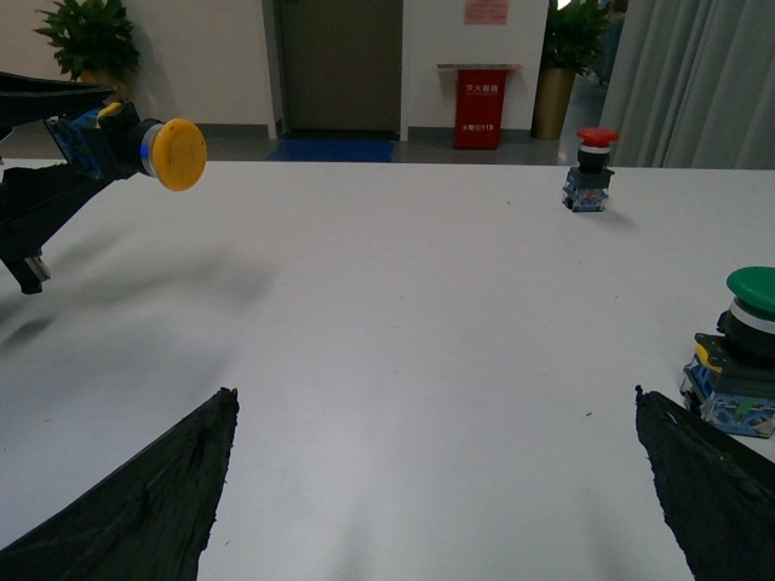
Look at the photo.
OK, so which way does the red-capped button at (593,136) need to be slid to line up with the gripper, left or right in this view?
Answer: left
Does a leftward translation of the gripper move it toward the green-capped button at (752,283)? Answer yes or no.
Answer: no
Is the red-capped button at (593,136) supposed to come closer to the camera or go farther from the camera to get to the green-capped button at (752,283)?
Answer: closer
